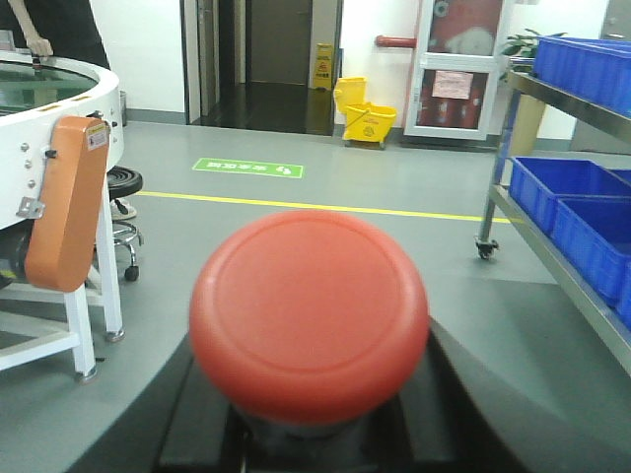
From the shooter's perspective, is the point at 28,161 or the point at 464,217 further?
the point at 464,217

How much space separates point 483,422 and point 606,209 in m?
1.908

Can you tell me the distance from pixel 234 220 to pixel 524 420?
2.633 meters

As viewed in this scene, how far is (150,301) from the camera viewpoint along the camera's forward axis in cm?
192.8

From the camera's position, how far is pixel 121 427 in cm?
7.4

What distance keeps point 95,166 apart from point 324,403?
1.176 meters

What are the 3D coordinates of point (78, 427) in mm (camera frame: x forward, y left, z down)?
(1354, 648, 568)

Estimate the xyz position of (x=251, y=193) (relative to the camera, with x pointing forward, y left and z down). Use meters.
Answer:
(3.048, 0.388, -0.173)

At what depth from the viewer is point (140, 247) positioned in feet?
7.643

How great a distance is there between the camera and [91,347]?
4.830 ft

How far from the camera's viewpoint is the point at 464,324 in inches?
75.11

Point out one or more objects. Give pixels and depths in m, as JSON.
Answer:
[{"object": "red button", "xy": [308, 309], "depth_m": 0.073}]

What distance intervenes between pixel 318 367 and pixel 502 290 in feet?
7.461

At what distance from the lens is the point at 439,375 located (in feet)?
0.295

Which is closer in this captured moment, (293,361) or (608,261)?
(293,361)

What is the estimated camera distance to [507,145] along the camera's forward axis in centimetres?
215.7

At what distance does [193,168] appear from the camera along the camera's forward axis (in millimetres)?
3434

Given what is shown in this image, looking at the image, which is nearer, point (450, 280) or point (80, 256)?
point (80, 256)
